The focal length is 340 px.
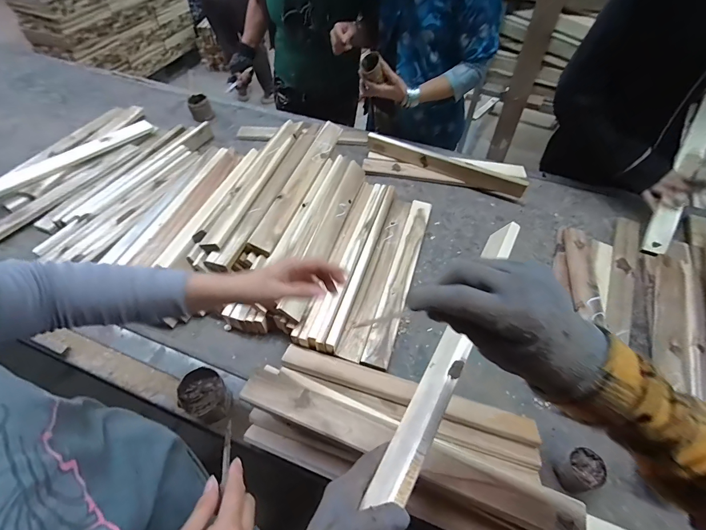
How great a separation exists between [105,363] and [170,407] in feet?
0.518

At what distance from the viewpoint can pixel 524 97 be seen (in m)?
1.533

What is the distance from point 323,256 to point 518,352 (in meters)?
0.525

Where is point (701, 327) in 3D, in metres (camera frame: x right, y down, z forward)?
(0.690, 0.124, 0.675)

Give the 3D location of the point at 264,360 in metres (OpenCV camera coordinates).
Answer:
(-0.168, 0.181, 0.643)

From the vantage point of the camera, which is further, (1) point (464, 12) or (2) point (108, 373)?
(1) point (464, 12)

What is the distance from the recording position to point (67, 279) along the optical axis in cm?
38.6

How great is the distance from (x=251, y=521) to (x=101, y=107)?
4.599 ft

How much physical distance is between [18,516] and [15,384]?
0.312 ft

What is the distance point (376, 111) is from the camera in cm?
117.7

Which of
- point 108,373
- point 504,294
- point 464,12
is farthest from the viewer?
point 464,12

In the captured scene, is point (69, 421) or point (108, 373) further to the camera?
point (108, 373)

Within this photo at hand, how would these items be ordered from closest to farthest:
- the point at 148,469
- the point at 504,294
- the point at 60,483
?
the point at 504,294
the point at 60,483
the point at 148,469

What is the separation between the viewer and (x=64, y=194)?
34.83 inches

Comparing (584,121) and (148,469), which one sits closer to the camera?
(148,469)

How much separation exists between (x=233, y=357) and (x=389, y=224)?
45.9cm

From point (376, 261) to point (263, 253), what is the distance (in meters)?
0.246

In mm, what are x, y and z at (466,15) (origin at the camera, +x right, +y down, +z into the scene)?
(287, -630, 859)

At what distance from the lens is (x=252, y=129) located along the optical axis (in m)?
1.080

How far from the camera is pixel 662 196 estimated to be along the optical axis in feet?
2.824

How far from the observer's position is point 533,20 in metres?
1.354

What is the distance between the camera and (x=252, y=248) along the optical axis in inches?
27.48

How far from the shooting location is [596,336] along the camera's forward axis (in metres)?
0.245
